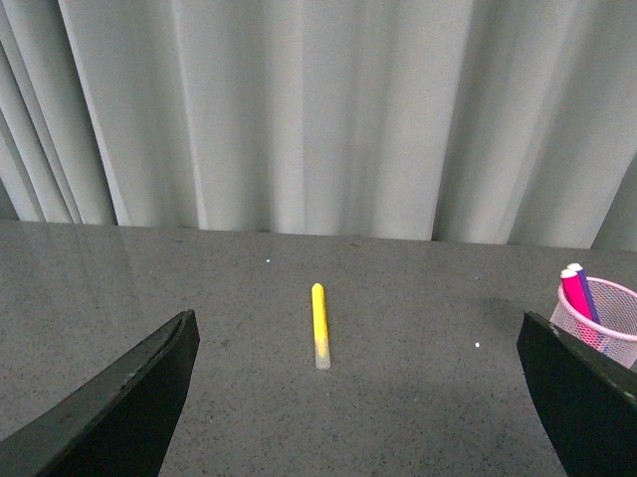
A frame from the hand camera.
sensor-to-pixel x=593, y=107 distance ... 560 millimetres
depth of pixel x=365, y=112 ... 586 millimetres
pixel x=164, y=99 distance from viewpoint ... 583 millimetres
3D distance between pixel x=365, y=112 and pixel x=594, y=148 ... 340 millimetres
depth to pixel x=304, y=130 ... 554 millimetres
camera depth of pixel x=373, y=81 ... 562 millimetres
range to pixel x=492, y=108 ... 566 millimetres
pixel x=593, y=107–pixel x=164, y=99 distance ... 619 millimetres
